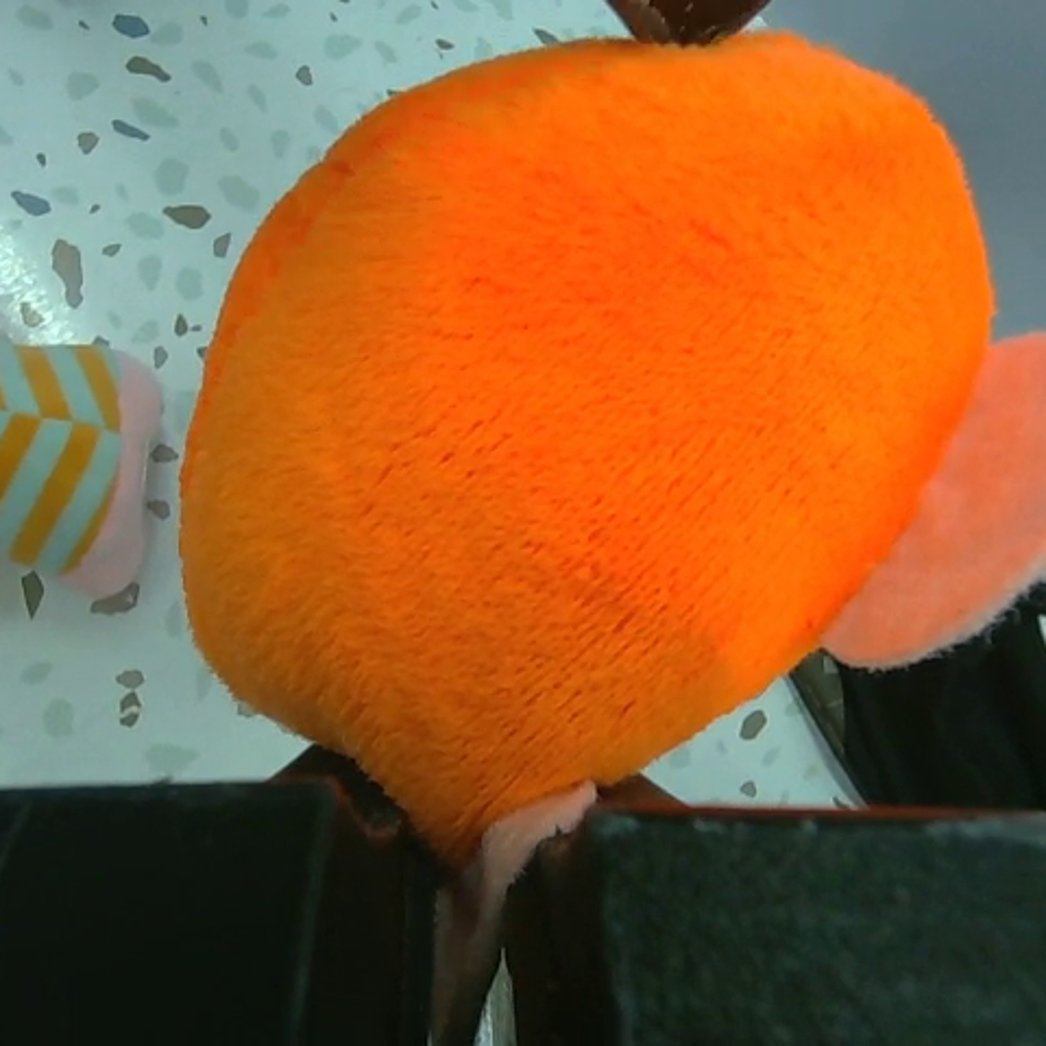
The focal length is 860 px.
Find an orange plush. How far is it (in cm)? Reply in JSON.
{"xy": [611, 404], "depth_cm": 7.5}
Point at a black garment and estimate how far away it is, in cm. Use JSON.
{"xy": [968, 728], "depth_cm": 47.7}
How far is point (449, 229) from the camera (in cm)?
7.4
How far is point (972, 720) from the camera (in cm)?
47.9
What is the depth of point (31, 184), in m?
0.370
